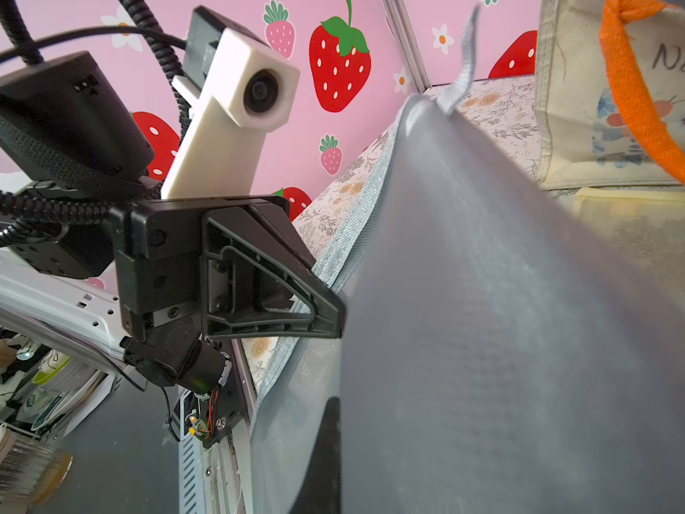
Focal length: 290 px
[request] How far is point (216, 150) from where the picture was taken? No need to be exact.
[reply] 0.13 meters
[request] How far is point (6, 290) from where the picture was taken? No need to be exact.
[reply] 0.29 meters
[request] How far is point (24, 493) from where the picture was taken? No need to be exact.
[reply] 0.51 meters
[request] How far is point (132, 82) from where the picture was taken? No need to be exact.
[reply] 0.54 meters
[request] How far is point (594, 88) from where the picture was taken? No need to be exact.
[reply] 0.25 meters
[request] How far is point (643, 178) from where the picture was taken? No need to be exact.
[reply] 0.30 meters
